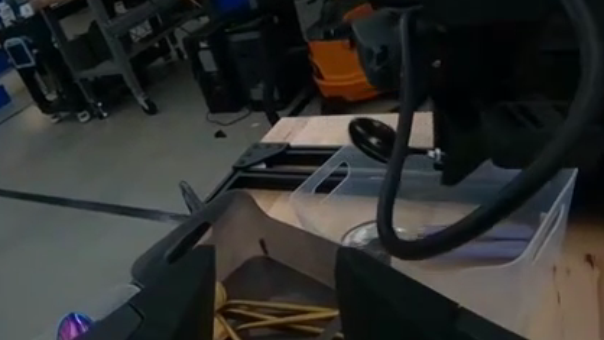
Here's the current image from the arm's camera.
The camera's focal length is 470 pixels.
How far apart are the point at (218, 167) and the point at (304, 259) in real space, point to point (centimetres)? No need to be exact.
approx. 214 cm

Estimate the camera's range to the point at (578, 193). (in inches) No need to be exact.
approx. 17 in

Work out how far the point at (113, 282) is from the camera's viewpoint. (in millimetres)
approx. 1906 mm

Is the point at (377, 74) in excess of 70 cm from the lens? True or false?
false

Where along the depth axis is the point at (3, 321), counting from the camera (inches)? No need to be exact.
approx. 73 in

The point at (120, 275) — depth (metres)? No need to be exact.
approx. 1.93 m

